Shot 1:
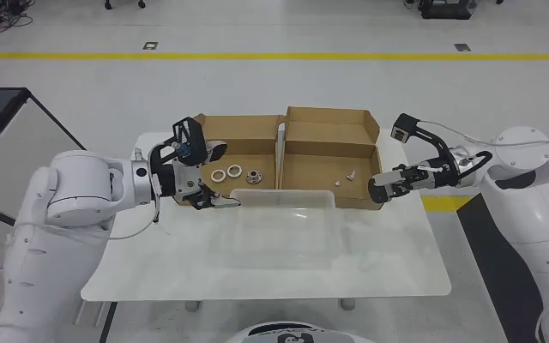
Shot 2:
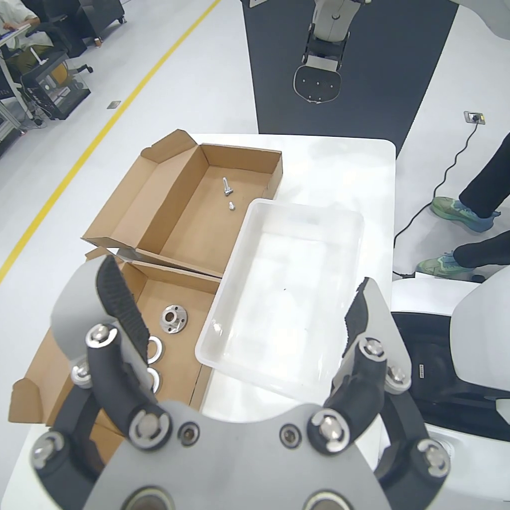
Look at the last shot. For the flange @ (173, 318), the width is 5.4cm.
